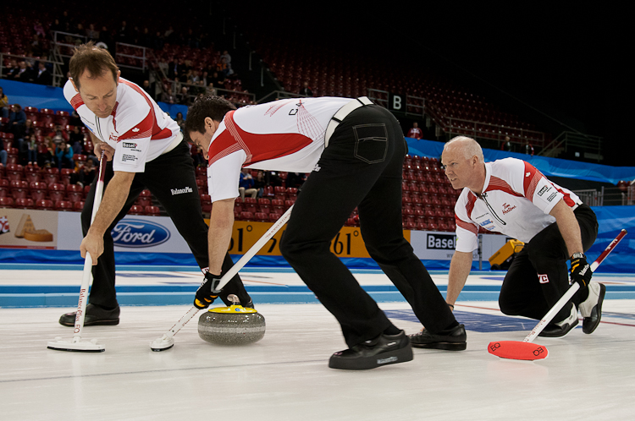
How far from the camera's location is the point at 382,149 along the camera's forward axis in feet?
6.53

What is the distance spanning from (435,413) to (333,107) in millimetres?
1203

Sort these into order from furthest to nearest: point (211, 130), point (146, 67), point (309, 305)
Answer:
point (146, 67) > point (309, 305) > point (211, 130)

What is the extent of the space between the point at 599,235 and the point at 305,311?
11.9m

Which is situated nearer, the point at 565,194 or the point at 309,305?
the point at 565,194

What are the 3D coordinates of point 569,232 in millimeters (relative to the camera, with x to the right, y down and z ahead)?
(1255, 112, 2650)

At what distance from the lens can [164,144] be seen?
304 centimetres

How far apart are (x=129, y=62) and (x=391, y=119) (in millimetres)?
13457

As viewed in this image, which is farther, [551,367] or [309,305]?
[309,305]

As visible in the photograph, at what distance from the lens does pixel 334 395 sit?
1.57 meters

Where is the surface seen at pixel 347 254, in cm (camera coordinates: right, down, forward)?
(68, 100, 1195)

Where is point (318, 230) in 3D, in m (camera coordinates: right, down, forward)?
(0.00, 0.07, 1.88)

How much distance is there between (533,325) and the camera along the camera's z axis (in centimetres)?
352

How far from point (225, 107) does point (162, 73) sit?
11.9 meters

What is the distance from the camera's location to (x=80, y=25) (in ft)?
45.0

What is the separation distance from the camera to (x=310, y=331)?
303 cm

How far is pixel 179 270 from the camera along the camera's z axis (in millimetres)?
8836

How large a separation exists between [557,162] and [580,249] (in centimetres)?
1590

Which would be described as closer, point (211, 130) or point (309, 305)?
point (211, 130)

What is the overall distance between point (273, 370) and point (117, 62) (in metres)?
13.4

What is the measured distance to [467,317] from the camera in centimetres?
394

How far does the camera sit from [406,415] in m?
1.37

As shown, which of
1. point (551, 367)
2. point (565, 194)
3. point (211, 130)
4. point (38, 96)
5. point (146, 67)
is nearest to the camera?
point (551, 367)
